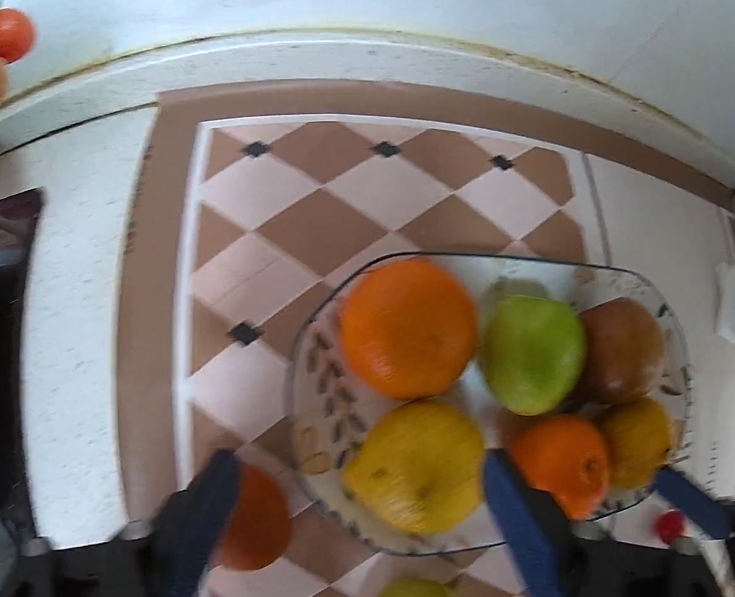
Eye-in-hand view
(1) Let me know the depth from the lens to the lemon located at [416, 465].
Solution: 13.5 cm.
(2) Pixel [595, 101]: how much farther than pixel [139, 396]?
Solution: 5.6 cm.
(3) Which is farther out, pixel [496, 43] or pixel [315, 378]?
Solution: Pixel [496, 43].
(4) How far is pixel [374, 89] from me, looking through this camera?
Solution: 24.5 cm.
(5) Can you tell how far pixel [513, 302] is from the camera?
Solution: 17.2 cm.
